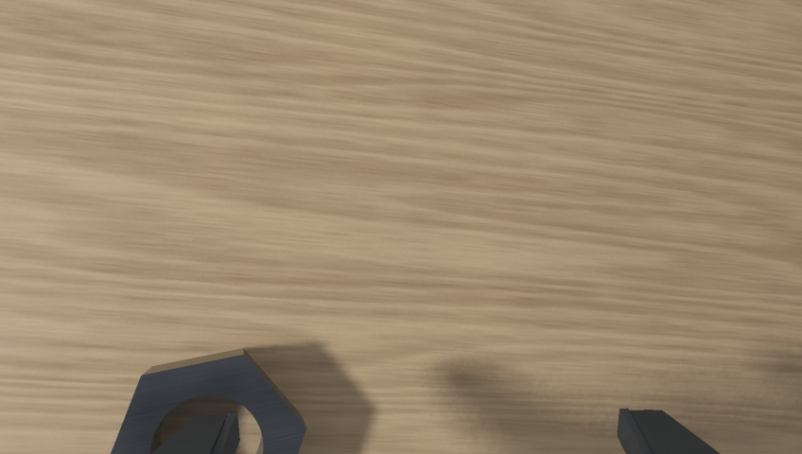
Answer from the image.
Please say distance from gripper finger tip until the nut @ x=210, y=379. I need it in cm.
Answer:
5.9 centimeters
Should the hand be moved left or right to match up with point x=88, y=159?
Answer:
left
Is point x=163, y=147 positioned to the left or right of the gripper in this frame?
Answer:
left
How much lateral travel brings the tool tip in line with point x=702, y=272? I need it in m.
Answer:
right 0.083 meters
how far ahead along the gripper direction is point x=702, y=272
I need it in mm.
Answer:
88 millimeters
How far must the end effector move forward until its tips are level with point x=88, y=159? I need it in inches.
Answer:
2.6 inches
